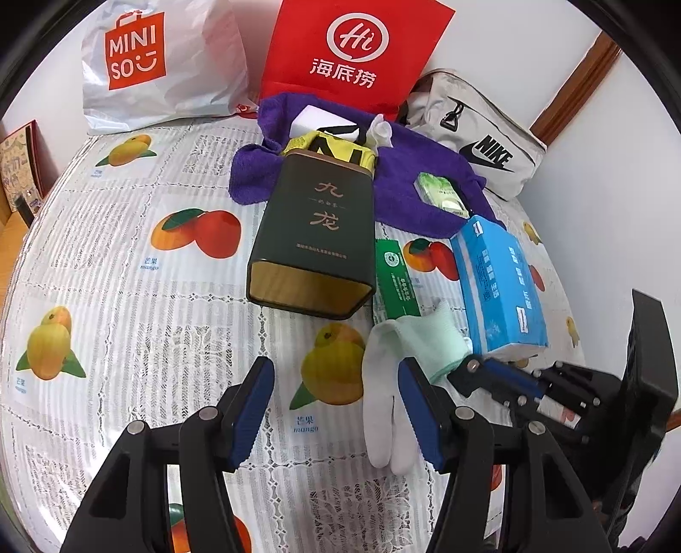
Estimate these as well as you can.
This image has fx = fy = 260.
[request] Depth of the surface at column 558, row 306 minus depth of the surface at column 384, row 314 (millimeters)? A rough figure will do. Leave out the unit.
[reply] 149
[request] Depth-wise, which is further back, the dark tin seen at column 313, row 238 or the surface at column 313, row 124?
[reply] surface at column 313, row 124
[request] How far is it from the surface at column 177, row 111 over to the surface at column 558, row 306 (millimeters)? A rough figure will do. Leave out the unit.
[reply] 694
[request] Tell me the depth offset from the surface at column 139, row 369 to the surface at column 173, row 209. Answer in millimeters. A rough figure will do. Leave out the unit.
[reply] 62
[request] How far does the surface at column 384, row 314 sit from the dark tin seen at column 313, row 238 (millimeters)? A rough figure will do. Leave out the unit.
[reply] 100
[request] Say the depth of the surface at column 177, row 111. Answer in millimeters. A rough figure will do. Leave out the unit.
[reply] 222
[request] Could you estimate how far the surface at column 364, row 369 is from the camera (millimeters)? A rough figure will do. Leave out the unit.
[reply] 191
